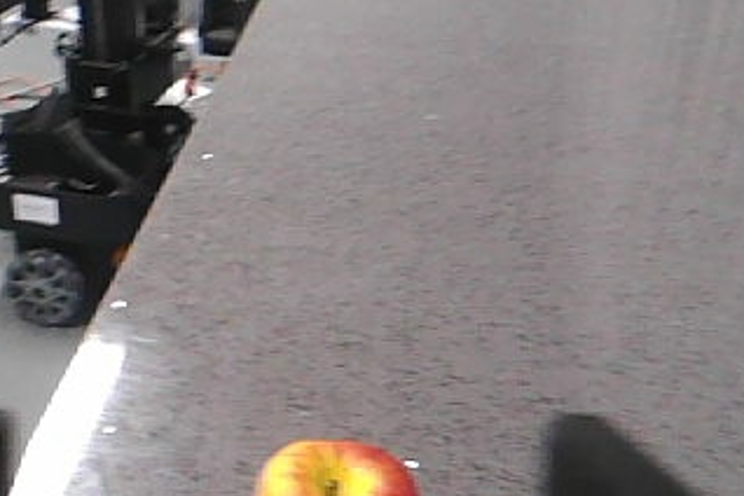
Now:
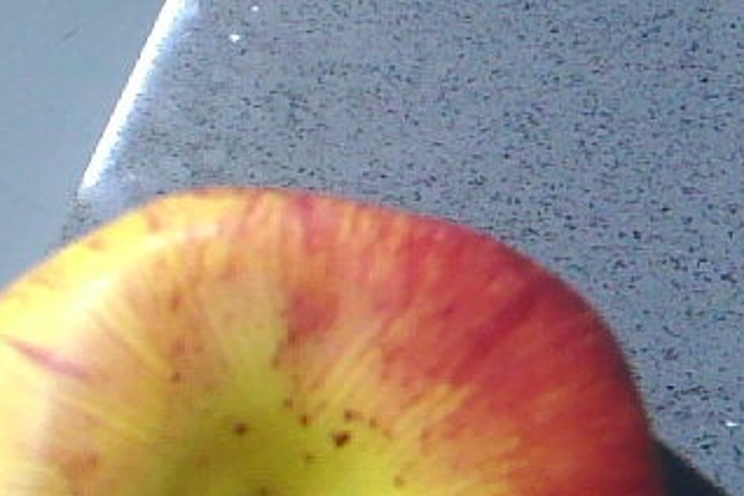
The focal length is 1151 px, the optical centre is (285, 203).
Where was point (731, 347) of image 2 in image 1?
[563, 376]
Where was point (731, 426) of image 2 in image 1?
hidden
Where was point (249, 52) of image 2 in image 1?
[208, 245]
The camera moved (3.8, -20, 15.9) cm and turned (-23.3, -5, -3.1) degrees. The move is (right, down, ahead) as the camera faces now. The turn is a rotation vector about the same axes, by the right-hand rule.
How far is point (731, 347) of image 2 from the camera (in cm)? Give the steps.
Same point in image 1: (563, 376)
Lens distortion: small
Corrected for the turn = (563, 376) rotated by (23.3, 5, 3.1) degrees = (683, -83)
Shift in y = -83 - 347 = -430 px
Pixels from centre = -83 - 203 = -286 px
Depth = (focal length * move down - pixels from centre * move ahead) / shift = (1151 * (-20) - (-286) * 15.9) / (-430) = (-23020 - (-4547.4)) / (-430) = -18472.6 / (-430) = 43.0 cm
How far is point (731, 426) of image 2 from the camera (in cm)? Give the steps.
Same point in image 1: hidden, so can't triangulate
Estimated depth: about 40.9 cm
